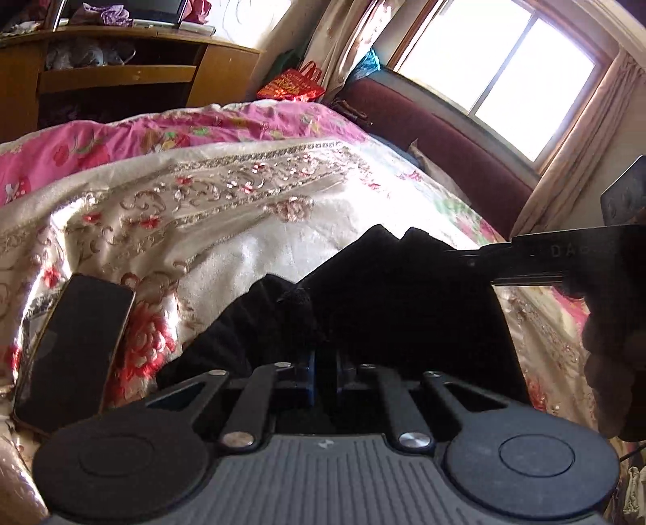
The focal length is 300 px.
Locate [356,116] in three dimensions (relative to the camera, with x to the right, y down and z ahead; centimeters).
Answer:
(19.6, -104.8, 172.3)

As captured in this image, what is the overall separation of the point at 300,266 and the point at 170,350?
0.573ft

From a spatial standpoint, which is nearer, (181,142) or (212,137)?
(181,142)

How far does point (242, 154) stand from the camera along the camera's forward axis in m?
0.493

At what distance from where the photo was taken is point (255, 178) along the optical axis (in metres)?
0.442

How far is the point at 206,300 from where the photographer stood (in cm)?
25.5

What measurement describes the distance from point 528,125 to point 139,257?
2574 mm

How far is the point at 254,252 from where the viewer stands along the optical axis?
32.3 centimetres

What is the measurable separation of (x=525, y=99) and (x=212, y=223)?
2496mm

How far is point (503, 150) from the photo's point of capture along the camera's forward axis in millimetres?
1819

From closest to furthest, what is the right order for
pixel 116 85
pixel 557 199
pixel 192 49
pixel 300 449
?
pixel 300 449 < pixel 116 85 < pixel 192 49 < pixel 557 199

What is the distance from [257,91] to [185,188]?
2026mm

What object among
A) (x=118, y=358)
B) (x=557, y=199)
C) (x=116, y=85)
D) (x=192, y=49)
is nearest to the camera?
(x=118, y=358)

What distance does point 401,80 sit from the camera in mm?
1813

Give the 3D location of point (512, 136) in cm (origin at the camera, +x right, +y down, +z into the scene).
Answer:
(144.7, -111.7, 181.5)

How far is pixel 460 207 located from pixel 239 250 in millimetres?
972

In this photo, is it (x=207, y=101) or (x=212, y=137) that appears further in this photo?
(x=207, y=101)

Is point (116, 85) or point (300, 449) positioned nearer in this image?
point (300, 449)

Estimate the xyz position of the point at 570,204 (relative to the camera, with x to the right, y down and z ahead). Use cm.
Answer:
(183.2, -56.2, 164.5)

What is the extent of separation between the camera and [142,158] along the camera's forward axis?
340mm

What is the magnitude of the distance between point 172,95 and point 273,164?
730 mm

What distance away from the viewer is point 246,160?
483mm

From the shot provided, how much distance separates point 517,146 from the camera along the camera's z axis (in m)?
1.834
